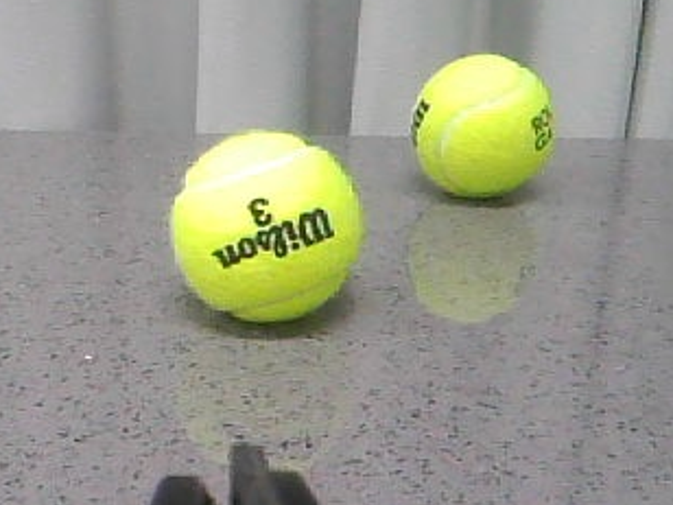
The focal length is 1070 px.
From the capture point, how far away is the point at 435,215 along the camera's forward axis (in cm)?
51.2

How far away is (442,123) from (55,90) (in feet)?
0.84

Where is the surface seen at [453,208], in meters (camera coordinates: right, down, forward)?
(0.055, -0.021, 0.524)

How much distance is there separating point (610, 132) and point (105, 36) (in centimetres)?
30.4

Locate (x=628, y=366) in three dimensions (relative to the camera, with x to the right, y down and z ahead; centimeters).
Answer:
(9.5, 3.8, 36.5)

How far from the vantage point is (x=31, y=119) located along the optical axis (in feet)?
2.12

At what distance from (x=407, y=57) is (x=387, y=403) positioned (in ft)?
1.14

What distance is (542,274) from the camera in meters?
0.44

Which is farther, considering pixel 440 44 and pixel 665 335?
pixel 440 44

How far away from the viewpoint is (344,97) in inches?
25.69

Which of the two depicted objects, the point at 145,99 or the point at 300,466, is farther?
the point at 145,99

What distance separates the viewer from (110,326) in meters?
0.38

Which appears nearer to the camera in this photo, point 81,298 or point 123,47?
point 81,298

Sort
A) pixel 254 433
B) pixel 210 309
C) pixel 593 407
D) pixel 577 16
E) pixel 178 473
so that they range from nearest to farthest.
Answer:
pixel 178 473 → pixel 254 433 → pixel 593 407 → pixel 210 309 → pixel 577 16

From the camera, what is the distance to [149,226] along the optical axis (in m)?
0.49

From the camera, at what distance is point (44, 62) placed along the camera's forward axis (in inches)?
24.95

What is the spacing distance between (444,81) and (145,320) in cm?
20.5

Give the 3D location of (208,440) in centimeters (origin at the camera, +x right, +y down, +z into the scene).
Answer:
(-3.7, 5.5, 30.9)

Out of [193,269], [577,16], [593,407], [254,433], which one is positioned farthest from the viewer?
[577,16]

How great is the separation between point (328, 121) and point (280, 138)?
0.933ft

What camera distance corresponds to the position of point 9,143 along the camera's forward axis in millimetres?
628

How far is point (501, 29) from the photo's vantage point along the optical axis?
0.65 m

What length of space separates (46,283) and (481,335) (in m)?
0.17
